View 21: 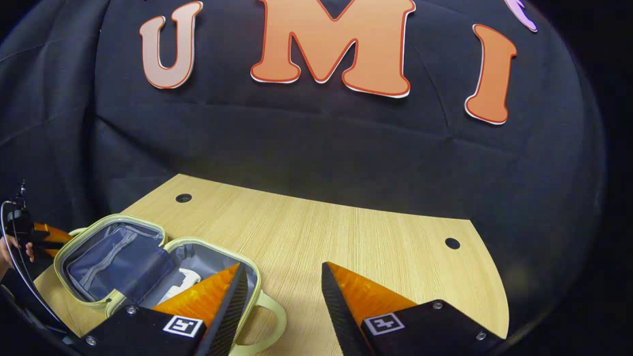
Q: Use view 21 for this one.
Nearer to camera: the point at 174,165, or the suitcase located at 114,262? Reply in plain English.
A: Between the suitcase located at 114,262 and the point at 174,165, the nearer to the camera turns out to be the suitcase located at 114,262.
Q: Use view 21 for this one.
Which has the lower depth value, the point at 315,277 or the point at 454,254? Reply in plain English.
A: Comparing how far the point at 315,277 and the point at 454,254 are from the camera, the nearer is the point at 315,277.
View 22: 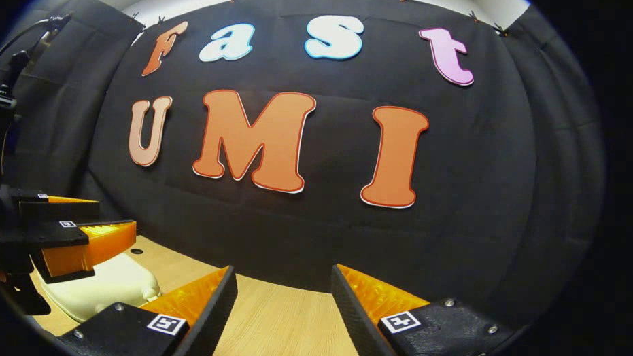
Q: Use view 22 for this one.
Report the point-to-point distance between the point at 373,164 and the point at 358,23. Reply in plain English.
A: Between the point at 373,164 and the point at 358,23, the distance is 0.525 meters.
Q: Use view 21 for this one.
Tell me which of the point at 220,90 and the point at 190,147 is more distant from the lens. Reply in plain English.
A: Of the point at 220,90 and the point at 190,147, the more distant from the viewpoint is the point at 190,147.
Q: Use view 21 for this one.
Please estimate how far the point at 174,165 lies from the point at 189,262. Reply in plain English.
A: Measured in 3D, the distance from the point at 174,165 to the point at 189,262 is 0.458 meters.
